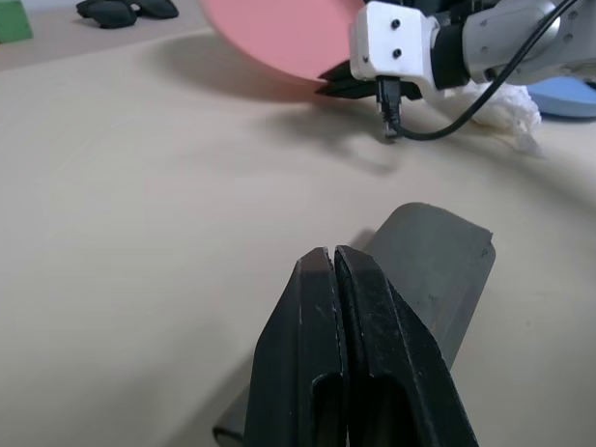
Of the spot at pixel (347, 149) and the spot at pixel (93, 32), the camera is closer to the spot at pixel (347, 149).
Of the spot at pixel (583, 223) and the spot at pixel (427, 156), the camera is closer to the spot at pixel (583, 223).
Of the spot at pixel (199, 423) and the spot at pixel (586, 183), the camera is closer to the spot at pixel (199, 423).
The spot at pixel (93, 32) and the spot at pixel (347, 149) are 40 centimetres apart.
Looking through the camera, the spot at pixel (360, 259) is about 8 centimetres away.
The distance separating the spot at pixel (360, 259) and the spot at pixel (586, 183) is roughly 31 centimetres.
